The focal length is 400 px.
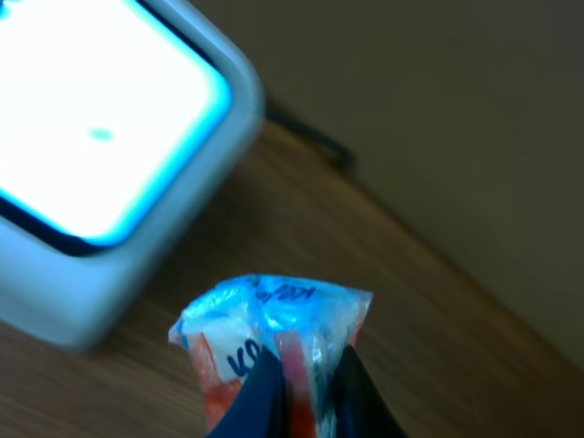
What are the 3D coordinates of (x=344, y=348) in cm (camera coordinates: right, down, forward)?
(1.2, 2.9, 8.6)

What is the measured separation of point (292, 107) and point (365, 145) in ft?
0.177

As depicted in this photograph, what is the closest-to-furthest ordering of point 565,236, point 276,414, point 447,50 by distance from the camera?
point 276,414 → point 447,50 → point 565,236

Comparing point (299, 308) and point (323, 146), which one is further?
point (323, 146)

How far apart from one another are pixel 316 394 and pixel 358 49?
0.185 metres

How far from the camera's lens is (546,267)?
10.90 inches

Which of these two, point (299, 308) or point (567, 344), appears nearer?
point (299, 308)

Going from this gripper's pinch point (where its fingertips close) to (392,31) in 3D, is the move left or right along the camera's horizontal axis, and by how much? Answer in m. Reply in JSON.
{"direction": "right", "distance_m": 0.046}

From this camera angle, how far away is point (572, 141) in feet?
0.644

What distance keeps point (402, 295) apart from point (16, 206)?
24.1 centimetres

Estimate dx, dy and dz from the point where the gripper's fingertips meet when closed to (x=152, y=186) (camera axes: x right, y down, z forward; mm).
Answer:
(-53, -46, 44)

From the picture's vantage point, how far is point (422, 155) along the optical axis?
0.241 m

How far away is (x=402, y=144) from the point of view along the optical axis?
0.794 ft

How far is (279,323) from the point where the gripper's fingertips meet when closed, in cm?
1.8

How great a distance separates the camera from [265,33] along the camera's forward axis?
0.767 ft

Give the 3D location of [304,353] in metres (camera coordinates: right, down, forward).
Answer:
(0.003, 0.027, 0.079)

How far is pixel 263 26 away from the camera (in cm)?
23.1

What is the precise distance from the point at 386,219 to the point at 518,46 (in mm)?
152

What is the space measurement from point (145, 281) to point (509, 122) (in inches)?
8.09

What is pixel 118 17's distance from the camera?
0.136 m

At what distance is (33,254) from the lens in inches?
4.95

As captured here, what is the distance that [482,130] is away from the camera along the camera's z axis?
21.2cm

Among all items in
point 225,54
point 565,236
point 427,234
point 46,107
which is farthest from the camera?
point 427,234

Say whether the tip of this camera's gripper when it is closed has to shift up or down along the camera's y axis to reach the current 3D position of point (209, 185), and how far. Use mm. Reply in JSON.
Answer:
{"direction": "up", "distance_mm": 47}

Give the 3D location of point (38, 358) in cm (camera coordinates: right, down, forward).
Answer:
(-10.6, 5.8, 17.0)

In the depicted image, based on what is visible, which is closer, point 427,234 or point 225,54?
point 225,54
